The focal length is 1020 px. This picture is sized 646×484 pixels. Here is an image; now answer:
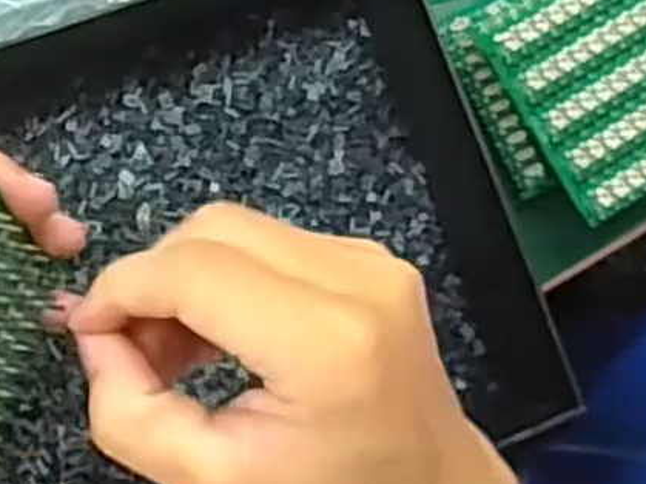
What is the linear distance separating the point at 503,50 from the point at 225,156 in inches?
4.75

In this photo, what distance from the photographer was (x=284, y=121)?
0.391 meters

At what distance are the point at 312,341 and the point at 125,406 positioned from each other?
0.169 feet

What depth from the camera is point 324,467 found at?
23.8 cm

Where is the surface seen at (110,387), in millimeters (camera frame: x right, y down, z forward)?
(-52, 36, 248)

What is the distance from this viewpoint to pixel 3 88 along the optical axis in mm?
363

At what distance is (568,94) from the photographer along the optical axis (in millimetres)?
424

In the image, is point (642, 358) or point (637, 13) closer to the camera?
point (637, 13)

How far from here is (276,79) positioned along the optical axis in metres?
0.391

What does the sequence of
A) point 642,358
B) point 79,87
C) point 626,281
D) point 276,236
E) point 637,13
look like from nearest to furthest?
1. point 276,236
2. point 79,87
3. point 637,13
4. point 642,358
5. point 626,281

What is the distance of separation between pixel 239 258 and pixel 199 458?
50 millimetres

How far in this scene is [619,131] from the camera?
0.426 metres

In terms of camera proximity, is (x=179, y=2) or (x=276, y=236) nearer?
(x=276, y=236)

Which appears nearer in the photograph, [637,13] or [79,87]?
[79,87]

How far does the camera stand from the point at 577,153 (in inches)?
16.64

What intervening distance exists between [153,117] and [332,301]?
0.168 meters

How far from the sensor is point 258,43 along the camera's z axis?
391 millimetres

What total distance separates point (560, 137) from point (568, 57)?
0.033 metres

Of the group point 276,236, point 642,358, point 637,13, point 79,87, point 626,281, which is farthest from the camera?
point 626,281

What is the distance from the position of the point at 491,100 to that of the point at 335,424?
0.780 feet

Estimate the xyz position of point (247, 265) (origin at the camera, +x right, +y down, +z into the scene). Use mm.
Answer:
(-18, 6, 240)

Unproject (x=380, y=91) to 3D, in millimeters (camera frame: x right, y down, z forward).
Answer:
(22, -58, 402)

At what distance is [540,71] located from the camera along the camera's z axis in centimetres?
42.2
